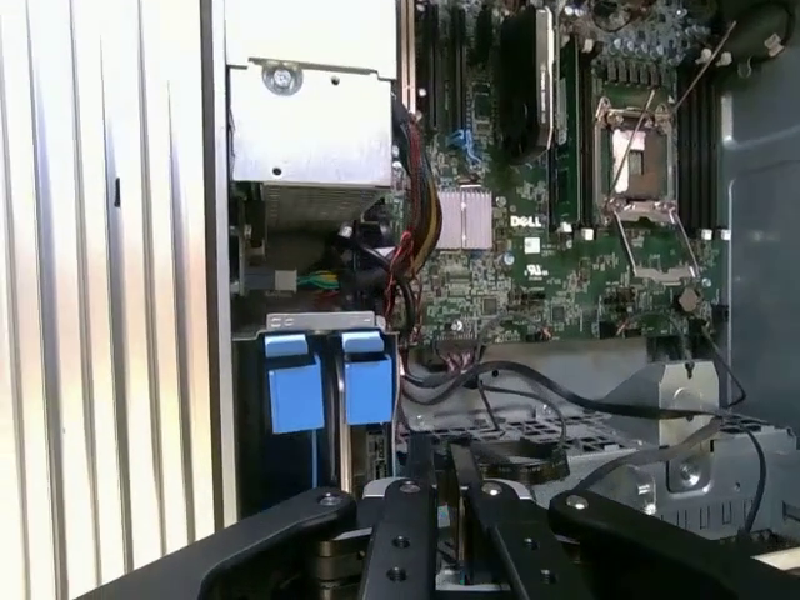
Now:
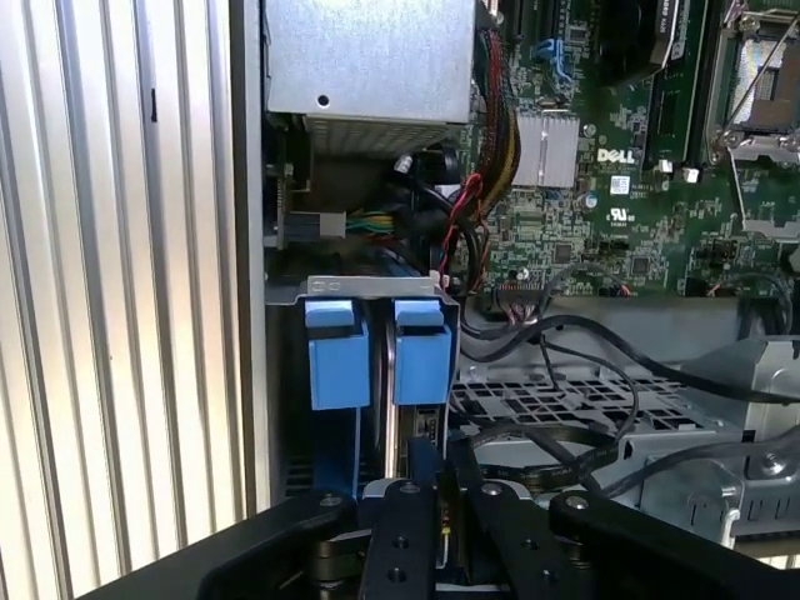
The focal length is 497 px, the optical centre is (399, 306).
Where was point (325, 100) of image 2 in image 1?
[278, 171]
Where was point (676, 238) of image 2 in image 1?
[585, 288]
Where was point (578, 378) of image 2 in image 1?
[517, 420]
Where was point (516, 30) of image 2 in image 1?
[432, 124]
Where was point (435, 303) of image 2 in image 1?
[376, 333]
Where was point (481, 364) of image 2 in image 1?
[427, 409]
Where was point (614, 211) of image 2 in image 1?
[530, 268]
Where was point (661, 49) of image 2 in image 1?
[545, 135]
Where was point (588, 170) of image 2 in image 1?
[504, 234]
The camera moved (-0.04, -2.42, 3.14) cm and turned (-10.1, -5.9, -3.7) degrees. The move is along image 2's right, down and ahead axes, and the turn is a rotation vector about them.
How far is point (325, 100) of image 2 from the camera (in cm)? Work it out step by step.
Match in image 1: (278, 171)
Lens distortion: small
Corrected for the turn = (278, 171) rotated by (10.1, 5.9, 3.7) degrees = (337, 68)
Shift in y = 68 - 100 = -32 px
Pixels from centre = 68 - 306 = -238 px
Depth = (focal length · move down - pixels from centre · move ahead) / shift = (497 · (-2.42) - (-238) · 3.14) / (-32) = (-1202.74 - (-747.32)) / (-32) = -455.42 / (-32) = 14.2 cm
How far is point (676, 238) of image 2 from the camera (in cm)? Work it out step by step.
Match in image 1: (585, 288)
Lens distortion: small
Corrected for the turn = (585, 288) rotated by (10.1, 5.9, 3.7) degrees = (654, 211)
Shift in y = 211 - 238 = -27 px
Pixels from centre = 211 - 306 = -95 px
Depth = (focal length · move down - pixels from centre · move ahead) / shift = (497 · (-2.42) - (-95) · 3.14) / (-27) = (-1202.74 - (-298.3)) / (-27) = -904.44 / (-27) = 33.5 cm
